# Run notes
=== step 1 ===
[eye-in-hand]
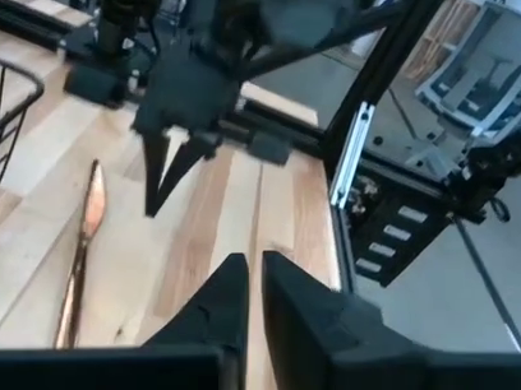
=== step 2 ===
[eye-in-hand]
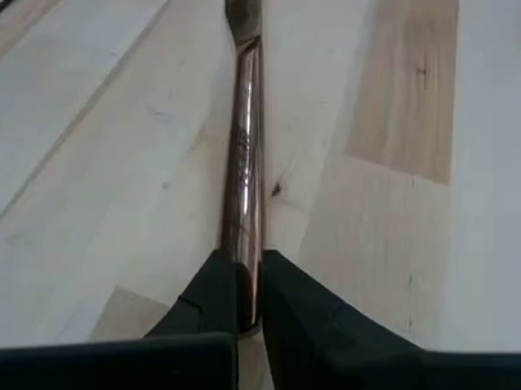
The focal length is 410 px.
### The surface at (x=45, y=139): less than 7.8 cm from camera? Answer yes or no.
no

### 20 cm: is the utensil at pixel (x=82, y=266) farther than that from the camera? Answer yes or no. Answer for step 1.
yes

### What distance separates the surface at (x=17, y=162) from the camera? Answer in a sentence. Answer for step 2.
The depth of the surface at (x=17, y=162) is 10.0 cm.

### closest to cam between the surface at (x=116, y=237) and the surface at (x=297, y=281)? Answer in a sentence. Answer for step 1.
For the surface at (x=116, y=237) versus the surface at (x=297, y=281), closer to the camera is the surface at (x=297, y=281).

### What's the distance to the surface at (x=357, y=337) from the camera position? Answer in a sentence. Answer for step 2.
The range from the camera to the surface at (x=357, y=337) is 6.4 cm.

